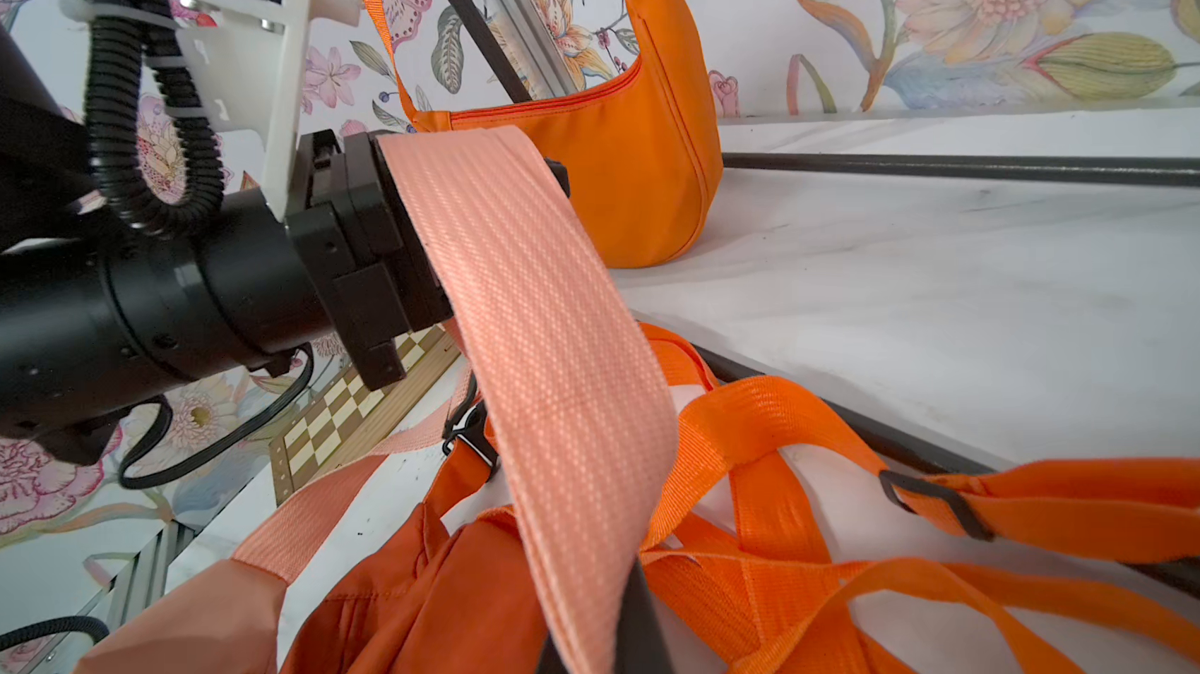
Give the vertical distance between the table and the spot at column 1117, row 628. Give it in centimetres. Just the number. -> 0.0
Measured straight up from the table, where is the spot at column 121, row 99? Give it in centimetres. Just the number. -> 26.3
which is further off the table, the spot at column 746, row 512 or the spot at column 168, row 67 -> spot at column 168, row 67
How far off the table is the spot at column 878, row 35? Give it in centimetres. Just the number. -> 4.1
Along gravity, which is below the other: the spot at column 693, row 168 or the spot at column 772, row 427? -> spot at column 772, row 427
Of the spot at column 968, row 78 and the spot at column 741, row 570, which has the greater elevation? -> spot at column 741, row 570
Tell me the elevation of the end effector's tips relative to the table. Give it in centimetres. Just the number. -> 15.4
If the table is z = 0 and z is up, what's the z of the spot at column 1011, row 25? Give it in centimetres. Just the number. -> 3.2
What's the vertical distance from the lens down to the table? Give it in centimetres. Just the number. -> 24.3
